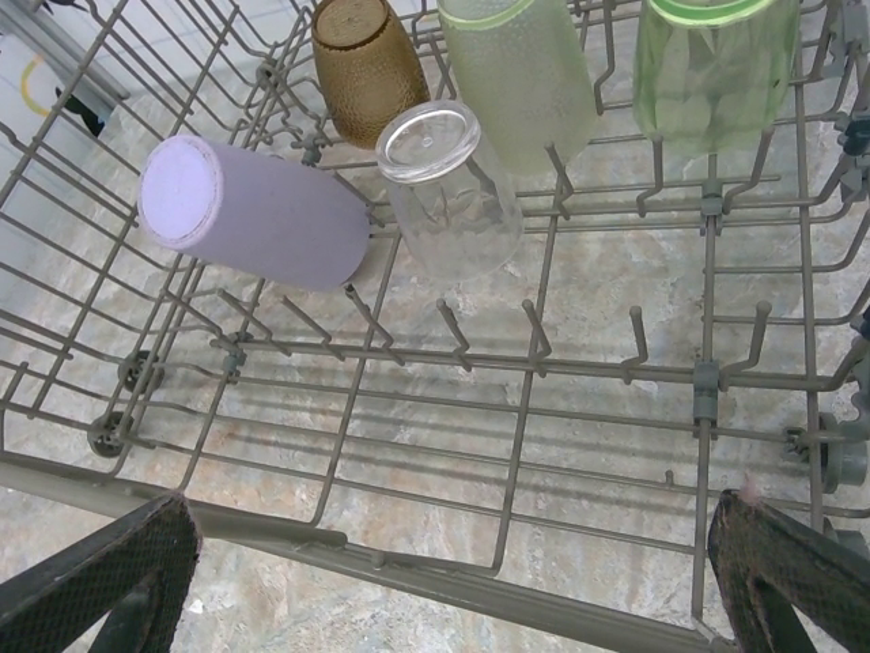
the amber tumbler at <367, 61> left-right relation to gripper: left
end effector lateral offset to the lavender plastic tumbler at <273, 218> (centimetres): 9.8 to the left
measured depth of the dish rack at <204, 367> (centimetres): 43.2
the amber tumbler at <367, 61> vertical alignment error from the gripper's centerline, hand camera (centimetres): 7.7 up
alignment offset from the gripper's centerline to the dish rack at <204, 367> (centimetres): 19.8 to the left, 14.6 down
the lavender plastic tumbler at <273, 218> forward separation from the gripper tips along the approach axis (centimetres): 22.3
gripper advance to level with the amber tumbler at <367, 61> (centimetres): 28.6
